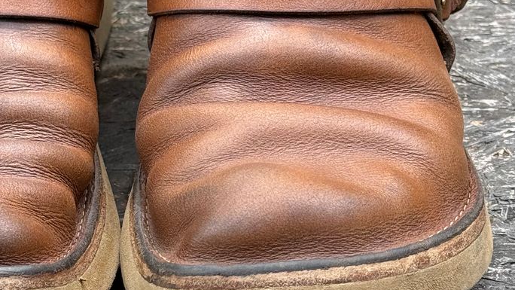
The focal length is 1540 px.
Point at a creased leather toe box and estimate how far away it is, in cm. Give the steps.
Location: (299, 141)
Opposite edges: (140, 148), (461, 134)
Span in pixels = sqrt((461 - 140)^2 + (148 - 134)^2) = 321 px
Real span: about 10.1 cm
Depth = focal length * real span / span in pixels = 1540 * 10.1 / 321 = 48.5 cm
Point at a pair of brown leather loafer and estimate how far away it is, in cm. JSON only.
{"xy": [220, 126], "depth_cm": 48.5}
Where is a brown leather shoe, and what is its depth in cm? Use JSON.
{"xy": [294, 88], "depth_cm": 49.4}
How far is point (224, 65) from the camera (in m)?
0.495
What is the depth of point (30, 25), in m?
0.507
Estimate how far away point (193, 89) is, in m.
0.500
